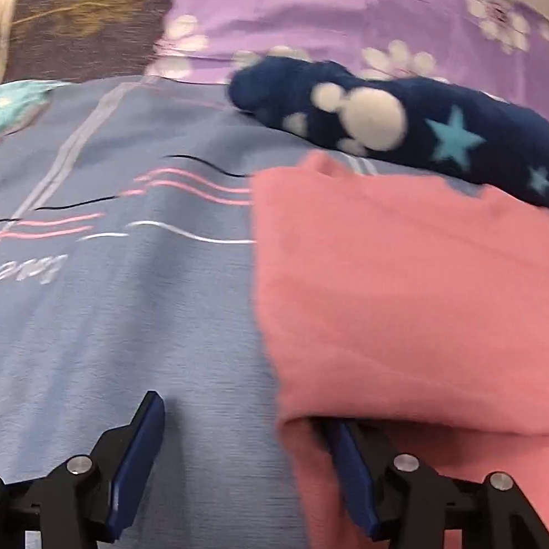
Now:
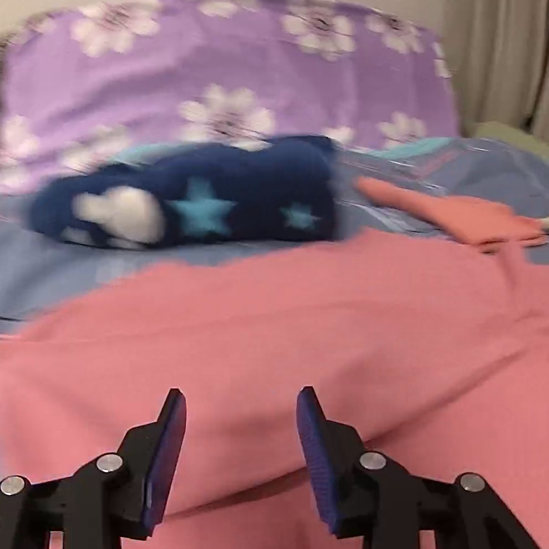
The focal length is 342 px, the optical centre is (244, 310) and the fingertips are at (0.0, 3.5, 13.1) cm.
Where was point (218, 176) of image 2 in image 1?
[471, 110]
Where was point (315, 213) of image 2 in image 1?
out of view
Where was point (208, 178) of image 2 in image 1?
[461, 108]
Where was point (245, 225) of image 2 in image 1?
[487, 166]
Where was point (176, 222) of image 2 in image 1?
[421, 139]
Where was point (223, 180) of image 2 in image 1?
[475, 115]
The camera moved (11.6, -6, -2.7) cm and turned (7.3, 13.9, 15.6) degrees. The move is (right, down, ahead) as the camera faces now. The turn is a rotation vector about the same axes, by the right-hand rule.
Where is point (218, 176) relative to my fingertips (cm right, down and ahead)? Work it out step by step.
Match in image 1: (471, 110)
Lens distortion: too large to triangulate
Depth by eye ≈ 29.5 cm
Right of the camera ≈ -2.3 cm
Down from the camera ≈ -12.2 cm
From the fingertips = (right, down, depth) - fingertips = (-2.3, -12.2, 29.5) - (0.0, 3.5, 13.1) = (-2.3, -15.7, 16.4) cm
Would closing now pinch that exact spot? no
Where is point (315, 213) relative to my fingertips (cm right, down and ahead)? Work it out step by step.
Match in image 1: out of view, so can't triangulate
Depth by eye ≈ 29.5 cm
Right of the camera ≈ 6.4 cm
Down from the camera ≈ -8.7 cm
From the fingertips = (right, down, depth) - fingertips = (6.4, -8.7, 29.5) - (0.0, 3.5, 13.1) = (6.4, -12.2, 16.4) cm
Would closing now pinch that exact spot? no
